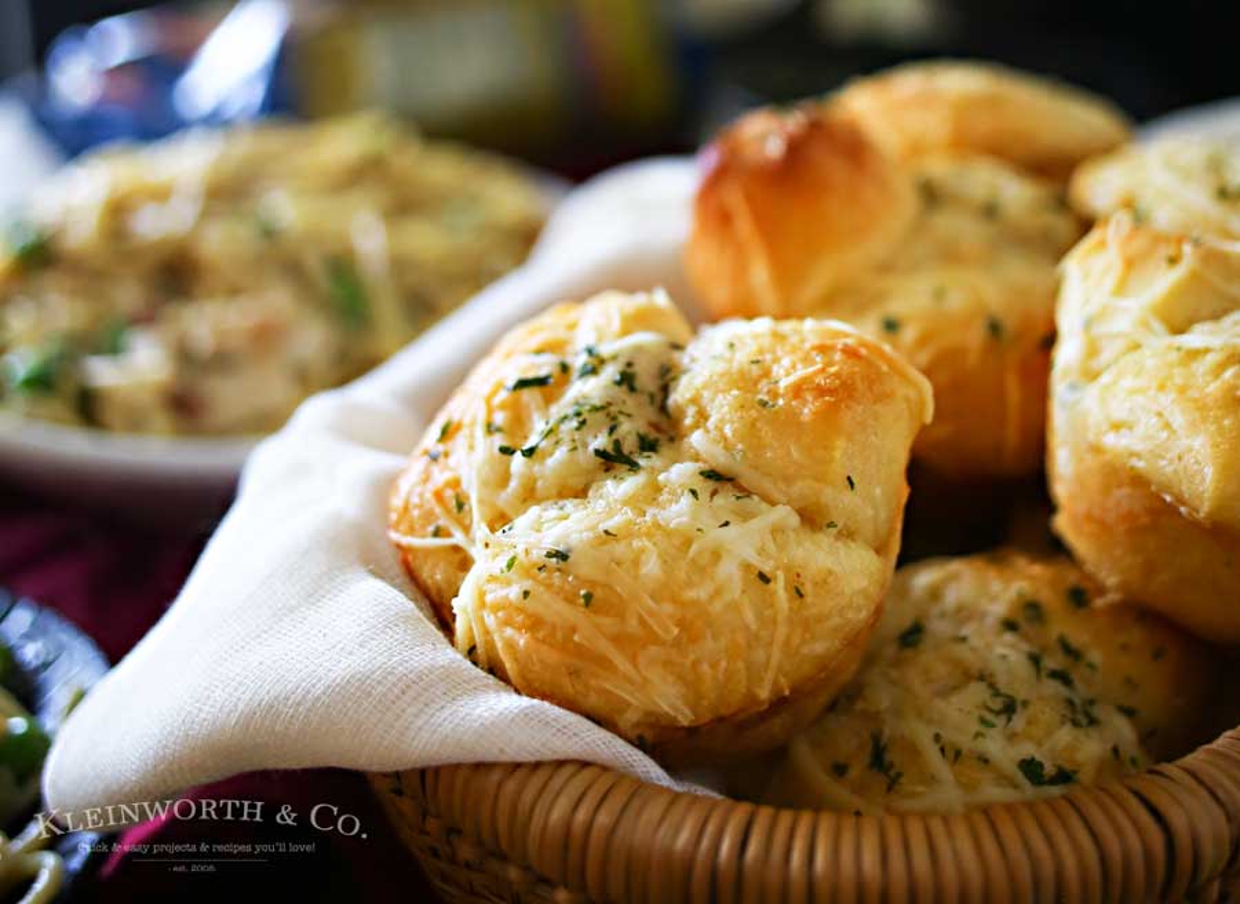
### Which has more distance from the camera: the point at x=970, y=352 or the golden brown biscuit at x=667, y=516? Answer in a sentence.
My answer is the point at x=970, y=352.

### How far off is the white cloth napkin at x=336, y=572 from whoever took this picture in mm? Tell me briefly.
Roughly 302 mm.

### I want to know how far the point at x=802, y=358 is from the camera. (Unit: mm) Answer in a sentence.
The camera is 289 mm from the point at x=802, y=358.

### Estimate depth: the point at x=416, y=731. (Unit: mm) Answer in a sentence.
It's about 270 mm away.

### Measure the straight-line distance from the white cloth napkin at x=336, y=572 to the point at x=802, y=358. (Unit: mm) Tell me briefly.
About 81 mm, straight-line.

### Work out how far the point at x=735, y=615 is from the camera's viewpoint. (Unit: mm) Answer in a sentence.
It's about 271 mm away.

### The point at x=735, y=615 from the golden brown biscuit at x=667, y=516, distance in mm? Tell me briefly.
Estimated: 18 mm.

